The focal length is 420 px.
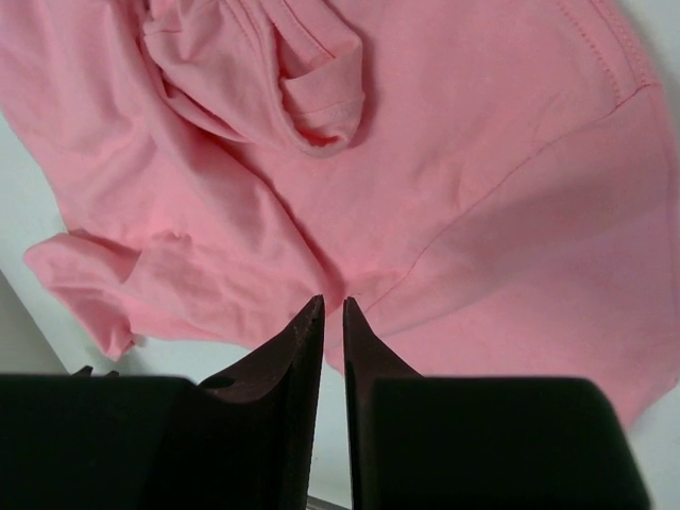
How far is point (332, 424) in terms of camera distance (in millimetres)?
303

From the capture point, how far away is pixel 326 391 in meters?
0.288

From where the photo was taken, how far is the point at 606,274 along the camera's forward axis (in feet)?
0.506

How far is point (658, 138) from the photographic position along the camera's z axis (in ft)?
0.421

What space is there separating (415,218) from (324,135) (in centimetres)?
5.4

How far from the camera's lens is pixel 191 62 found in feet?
0.632

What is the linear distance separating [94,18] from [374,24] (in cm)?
14.8

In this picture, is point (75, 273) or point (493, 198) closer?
point (493, 198)

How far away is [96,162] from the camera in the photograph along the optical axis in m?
0.279

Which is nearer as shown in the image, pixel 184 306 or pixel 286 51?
pixel 286 51

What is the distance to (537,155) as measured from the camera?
150 mm

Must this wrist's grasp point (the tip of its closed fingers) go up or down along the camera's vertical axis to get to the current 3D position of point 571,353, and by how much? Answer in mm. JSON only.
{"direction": "down", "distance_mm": 24}

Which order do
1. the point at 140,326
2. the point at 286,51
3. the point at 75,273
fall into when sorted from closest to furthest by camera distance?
1. the point at 286,51
2. the point at 75,273
3. the point at 140,326

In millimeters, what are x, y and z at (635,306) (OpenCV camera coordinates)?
(106, 20, 153)

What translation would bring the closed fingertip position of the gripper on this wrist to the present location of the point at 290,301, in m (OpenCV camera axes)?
(-0.031, 0.012, 0.111)

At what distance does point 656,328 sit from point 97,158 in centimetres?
32.3

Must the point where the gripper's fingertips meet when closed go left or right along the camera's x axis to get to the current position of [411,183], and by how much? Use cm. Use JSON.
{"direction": "right", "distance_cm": 3.3}

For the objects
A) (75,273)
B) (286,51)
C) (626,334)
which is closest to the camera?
(626,334)

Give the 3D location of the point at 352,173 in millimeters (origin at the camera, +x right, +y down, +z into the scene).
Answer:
(1, -37, 197)

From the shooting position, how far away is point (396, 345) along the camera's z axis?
23.1 cm

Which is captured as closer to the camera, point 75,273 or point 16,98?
point 16,98

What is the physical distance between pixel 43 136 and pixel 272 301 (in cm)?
20.0

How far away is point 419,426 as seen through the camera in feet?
0.103

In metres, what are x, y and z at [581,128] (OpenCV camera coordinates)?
(0.078, -0.041, 0.138)

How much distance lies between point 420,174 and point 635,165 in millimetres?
77

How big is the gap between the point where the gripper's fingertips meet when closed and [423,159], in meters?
0.073

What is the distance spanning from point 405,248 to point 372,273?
0.089ft
